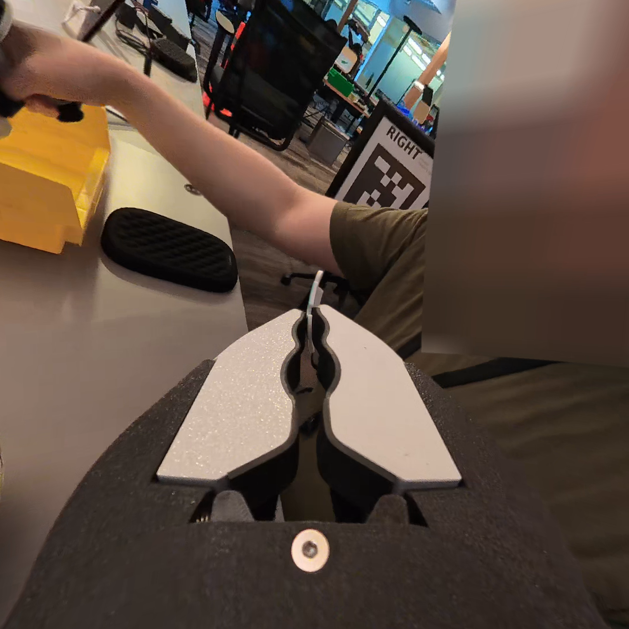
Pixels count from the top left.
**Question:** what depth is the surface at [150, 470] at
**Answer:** In camera coordinates, the surface at [150, 470] has a depth of 0.063 m.

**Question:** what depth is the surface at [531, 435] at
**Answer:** In camera coordinates, the surface at [531, 435] has a depth of 0.234 m.

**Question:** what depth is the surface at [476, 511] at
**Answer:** In camera coordinates, the surface at [476, 511] has a depth of 0.057 m.

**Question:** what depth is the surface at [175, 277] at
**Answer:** In camera coordinates, the surface at [175, 277] has a depth of 0.437 m.

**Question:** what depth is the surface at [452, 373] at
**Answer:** In camera coordinates, the surface at [452, 373] has a depth of 0.303 m.

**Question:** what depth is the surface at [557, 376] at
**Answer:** In camera coordinates, the surface at [557, 376] has a depth of 0.249 m.

